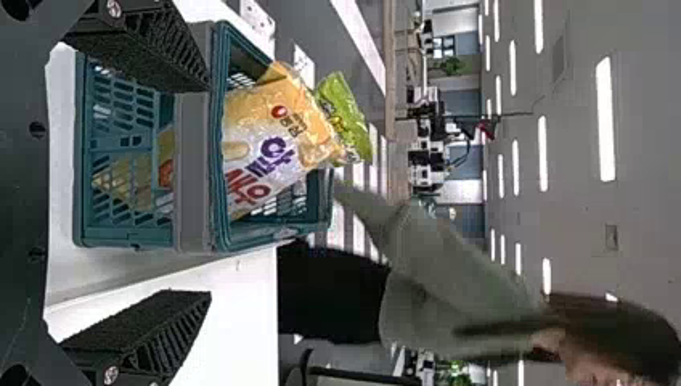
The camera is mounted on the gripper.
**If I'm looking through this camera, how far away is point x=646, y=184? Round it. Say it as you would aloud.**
Two hundred eighty-nine centimetres

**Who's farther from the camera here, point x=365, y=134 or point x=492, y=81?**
Point x=492, y=81

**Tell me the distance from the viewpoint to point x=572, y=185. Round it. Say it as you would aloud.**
Four hundred fifty-six centimetres

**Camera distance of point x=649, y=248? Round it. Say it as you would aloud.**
Two hundred eighty-five centimetres

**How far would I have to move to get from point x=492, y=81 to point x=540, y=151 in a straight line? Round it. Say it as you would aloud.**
Five hundred sixteen centimetres

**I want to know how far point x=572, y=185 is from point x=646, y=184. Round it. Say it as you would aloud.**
One hundred seventy-four centimetres

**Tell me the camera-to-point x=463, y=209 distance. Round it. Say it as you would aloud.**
One thousand eighty-eight centimetres

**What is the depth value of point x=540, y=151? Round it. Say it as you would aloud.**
Five hundred ninety-two centimetres

